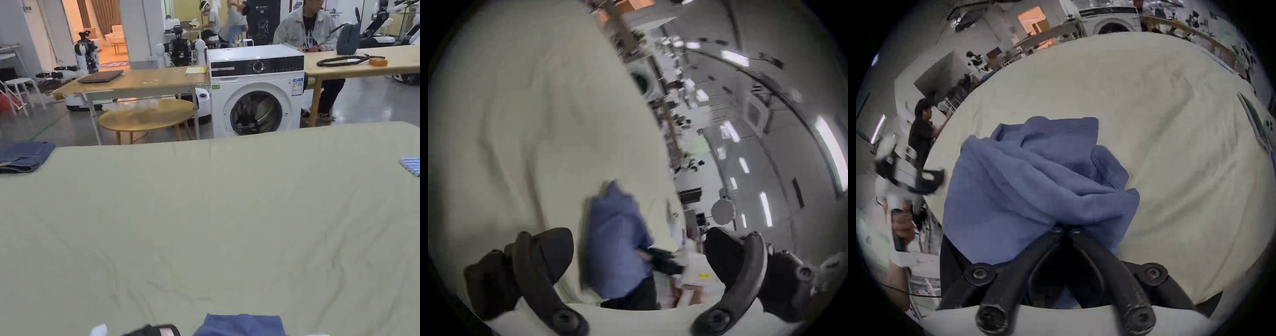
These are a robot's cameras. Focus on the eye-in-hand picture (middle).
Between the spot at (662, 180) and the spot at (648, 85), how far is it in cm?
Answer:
approx. 123.9 cm
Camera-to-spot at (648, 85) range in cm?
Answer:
approx. 131.1 cm
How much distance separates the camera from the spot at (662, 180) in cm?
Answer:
approx. 71.1 cm
